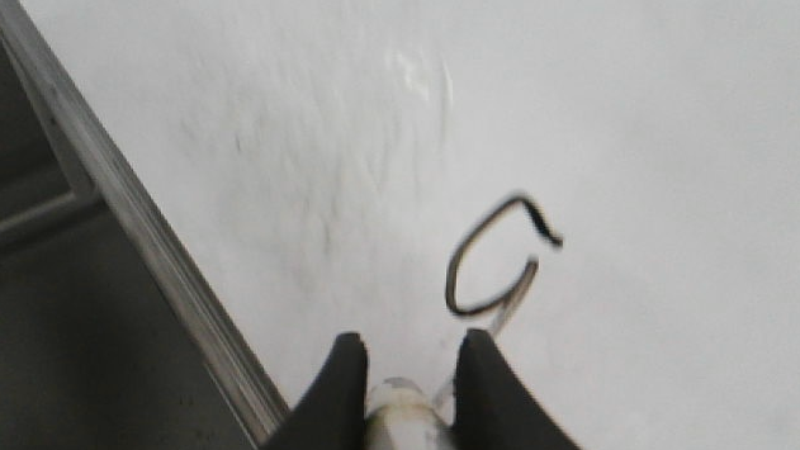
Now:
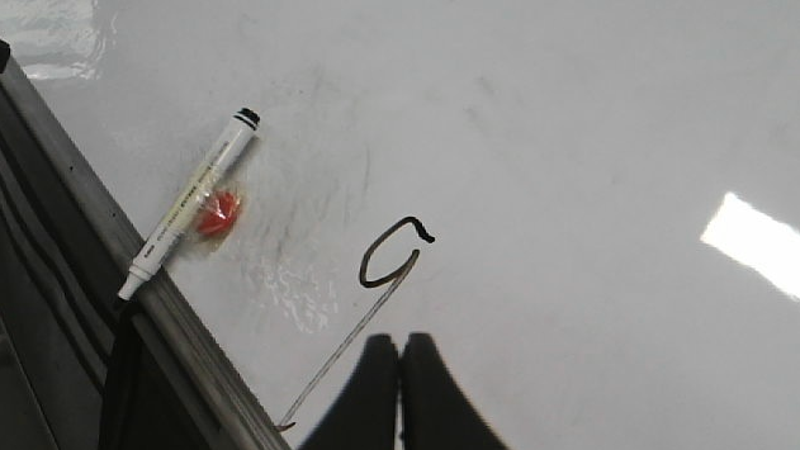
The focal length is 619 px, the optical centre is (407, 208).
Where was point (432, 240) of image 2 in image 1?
[559, 243]
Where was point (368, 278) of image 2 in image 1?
[459, 302]
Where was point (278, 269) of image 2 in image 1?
[328, 269]
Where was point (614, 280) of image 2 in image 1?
out of view
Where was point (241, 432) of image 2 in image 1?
out of view
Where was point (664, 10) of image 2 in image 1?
out of view
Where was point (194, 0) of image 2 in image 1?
out of view
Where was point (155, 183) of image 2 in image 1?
[154, 118]
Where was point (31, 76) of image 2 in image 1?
out of view
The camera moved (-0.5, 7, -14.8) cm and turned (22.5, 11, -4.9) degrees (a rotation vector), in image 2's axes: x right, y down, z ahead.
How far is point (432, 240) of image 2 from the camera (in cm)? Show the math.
In image 1: (559, 243)
Lens distortion: small
With the camera's turn undone = (559, 243) rotated by (-22.5, -11, 4.9) degrees = (431, 511)
Disparity in y = 511 - 240 = 271 px
Pixels from centre = 511 - 208 = 303 px
Depth = (focal length * move down - pixels from centre * move ahead) / disparity = (619 * 7 - 303 * (-14.8)) / 271 = (4333 - (-4484.4)) / 271 = 8817.4 / 271 = 32.5 cm
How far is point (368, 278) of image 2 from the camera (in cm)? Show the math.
In image 1: (459, 302)
Lens distortion: small
With the camera's turn undone = (459, 302) rotated by (-22.5, -11, 4.9) degrees = (316, 583)
Disparity in y = 583 - 278 = 305 px
Pixels from centre = 583 - 208 = 375 px
Depth = (focal length * move down - pixels from centre * move ahead) / disparity = (619 * 7 - 375 * (-14.8)) / 305 = (4333 - (-5550)) / 305 = 9883 / 305 = 32.4 cm
